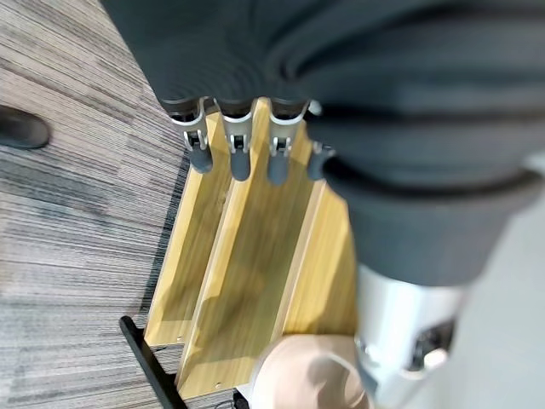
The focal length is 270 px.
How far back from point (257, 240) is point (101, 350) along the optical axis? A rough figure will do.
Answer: approximately 0.14m
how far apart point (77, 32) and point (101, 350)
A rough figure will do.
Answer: approximately 0.67m
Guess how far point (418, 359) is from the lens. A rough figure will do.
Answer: approximately 0.08m
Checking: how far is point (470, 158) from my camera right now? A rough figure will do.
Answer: approximately 0.05m
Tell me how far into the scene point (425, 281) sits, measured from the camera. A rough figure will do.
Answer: approximately 0.07m
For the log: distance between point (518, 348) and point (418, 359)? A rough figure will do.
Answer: approximately 0.39m
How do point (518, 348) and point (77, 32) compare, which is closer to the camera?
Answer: point (518, 348)
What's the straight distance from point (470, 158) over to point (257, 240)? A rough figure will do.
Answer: approximately 0.45m
